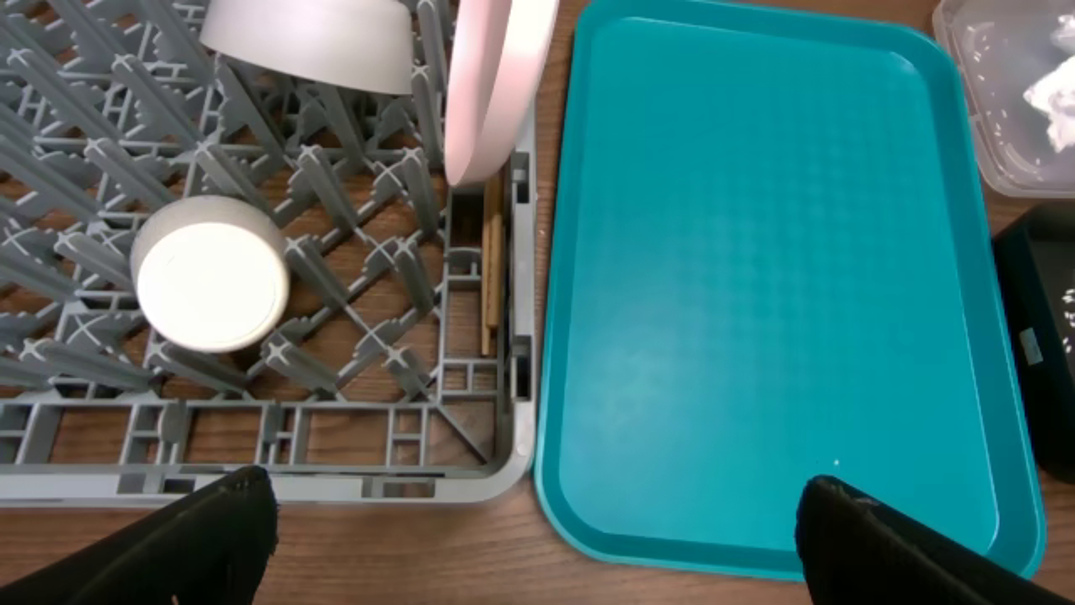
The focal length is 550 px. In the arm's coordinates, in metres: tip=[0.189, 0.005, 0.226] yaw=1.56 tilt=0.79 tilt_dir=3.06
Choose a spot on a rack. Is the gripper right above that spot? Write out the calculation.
Rack: pixel (336, 481)
Going straight down, the gripper lands at: (510, 495)
Error right in the picture ≈ -0.069 m
Error up in the picture ≈ 0.004 m
Picture right, in the arm's axes = (cos(yaw), sin(yaw)) = (cos(1.56), sin(1.56)) = (0.011, 1.000)
Picture up, in the arm's axes = (-sin(yaw), cos(yaw)) = (-1.000, 0.011)
Move = error right · picture right + error up · picture up = -0.069 · (0.011, 1.000) + 0.004 · (-1.000, 0.011) = (-0.005, -0.069) m
Target = tip + move = (0.189, 0.005) + (-0.005, -0.069) = (0.184, -0.064) m
Distance to move = √((-0.005)² + (-0.069)²) = 0.069 m
Lined up (within 0.02 m)? 0.069 ≥ 0.02, so no
